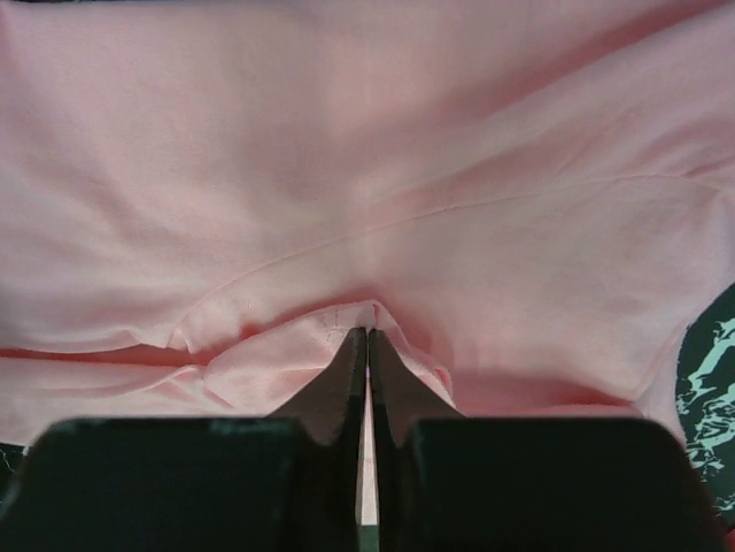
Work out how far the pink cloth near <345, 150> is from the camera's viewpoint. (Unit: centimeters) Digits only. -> 13.0
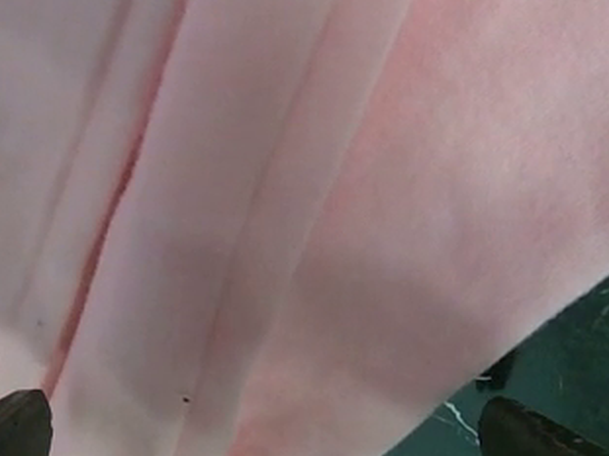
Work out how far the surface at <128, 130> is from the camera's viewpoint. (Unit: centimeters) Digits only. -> 12.5
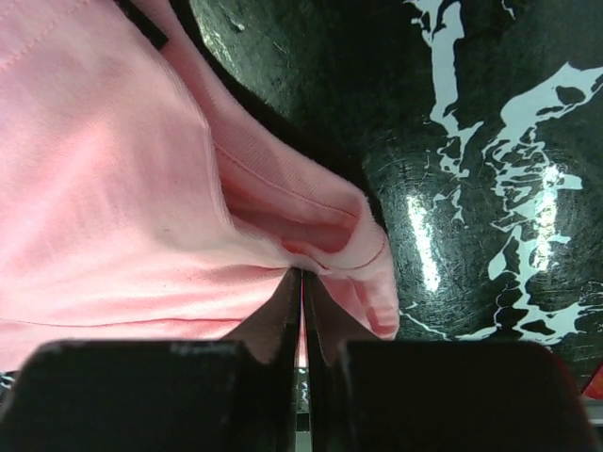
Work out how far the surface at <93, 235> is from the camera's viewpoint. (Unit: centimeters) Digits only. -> 12.2
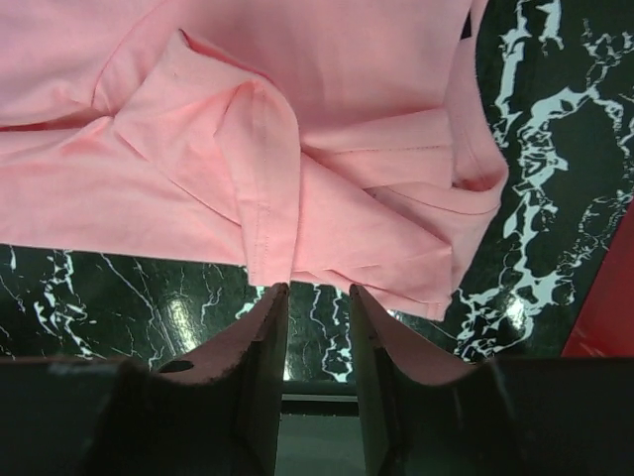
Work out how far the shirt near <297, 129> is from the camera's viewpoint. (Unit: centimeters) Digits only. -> 18.2
